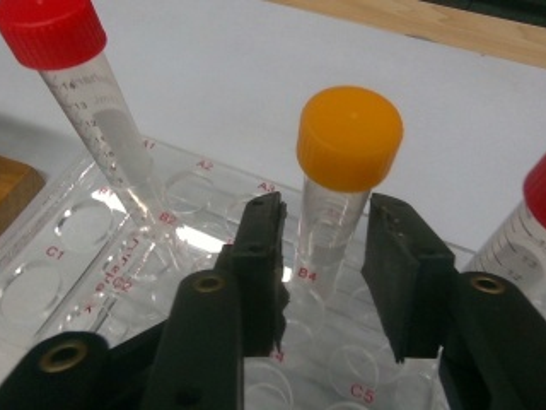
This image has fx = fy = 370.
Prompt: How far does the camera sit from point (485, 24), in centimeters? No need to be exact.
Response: 34 centimeters

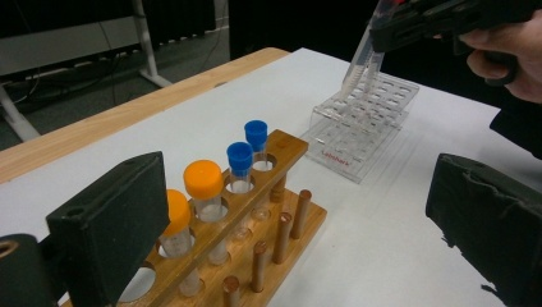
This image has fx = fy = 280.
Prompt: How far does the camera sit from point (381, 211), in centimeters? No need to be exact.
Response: 30 centimeters

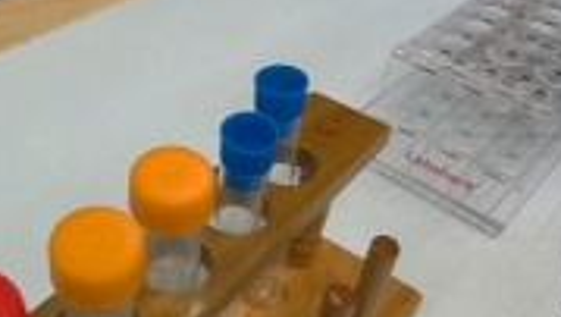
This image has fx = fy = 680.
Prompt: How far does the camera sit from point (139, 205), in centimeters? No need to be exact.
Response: 16 centimeters

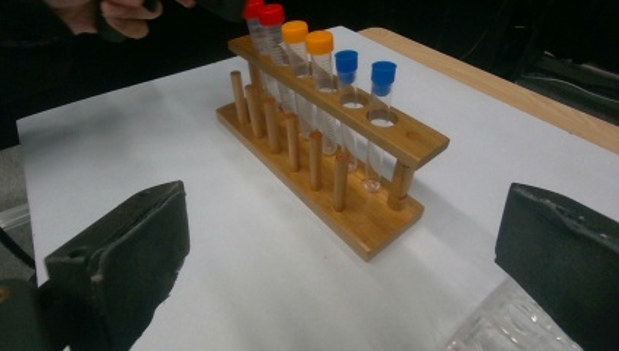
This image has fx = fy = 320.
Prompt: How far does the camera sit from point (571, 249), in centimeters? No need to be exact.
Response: 6 centimeters

